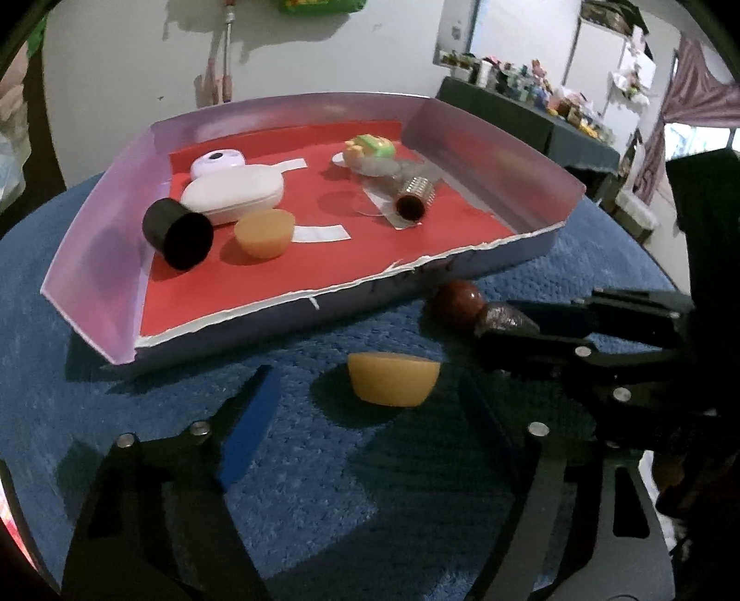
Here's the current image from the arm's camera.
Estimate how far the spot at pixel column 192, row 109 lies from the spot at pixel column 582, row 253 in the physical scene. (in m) 1.246 metres
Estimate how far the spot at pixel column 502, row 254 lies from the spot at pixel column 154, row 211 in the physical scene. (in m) 0.214 metres
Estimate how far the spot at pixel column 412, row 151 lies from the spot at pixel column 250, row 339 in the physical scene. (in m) 0.289 metres
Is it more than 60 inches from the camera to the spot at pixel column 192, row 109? No
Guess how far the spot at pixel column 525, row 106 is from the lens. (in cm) 90.6 centimetres
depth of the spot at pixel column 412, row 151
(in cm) 30.6 centimetres
